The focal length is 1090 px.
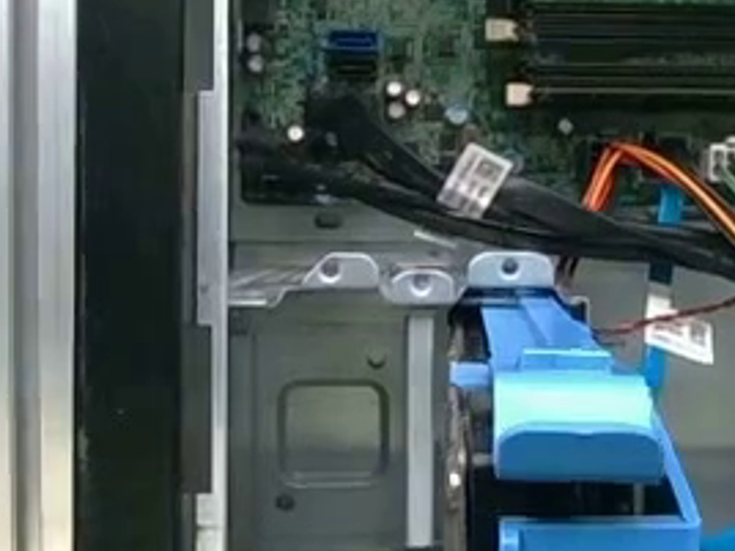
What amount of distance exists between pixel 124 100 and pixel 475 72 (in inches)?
6.89

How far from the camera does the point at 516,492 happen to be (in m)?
0.12

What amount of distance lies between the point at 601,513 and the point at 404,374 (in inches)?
10.43

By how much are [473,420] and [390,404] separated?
25.5cm

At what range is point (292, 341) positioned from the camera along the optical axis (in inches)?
14.87

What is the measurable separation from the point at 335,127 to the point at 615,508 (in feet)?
0.71

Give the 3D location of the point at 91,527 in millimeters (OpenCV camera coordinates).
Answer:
(-50, 45, 208)

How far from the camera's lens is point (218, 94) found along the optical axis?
0.687 ft

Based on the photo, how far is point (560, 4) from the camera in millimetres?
345

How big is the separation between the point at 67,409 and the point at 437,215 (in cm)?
16.1

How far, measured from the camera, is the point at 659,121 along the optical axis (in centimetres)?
34.5

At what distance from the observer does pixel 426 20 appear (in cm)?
35.5

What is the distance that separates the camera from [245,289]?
0.23 m

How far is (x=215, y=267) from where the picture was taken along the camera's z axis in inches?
8.32

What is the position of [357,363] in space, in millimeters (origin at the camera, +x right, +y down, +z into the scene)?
(-2, 29, 378)

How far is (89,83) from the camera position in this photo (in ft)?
0.67

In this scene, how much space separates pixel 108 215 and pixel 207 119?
2.6 centimetres

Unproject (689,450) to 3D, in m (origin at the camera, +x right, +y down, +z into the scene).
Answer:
(0.113, 0.061, 0.379)
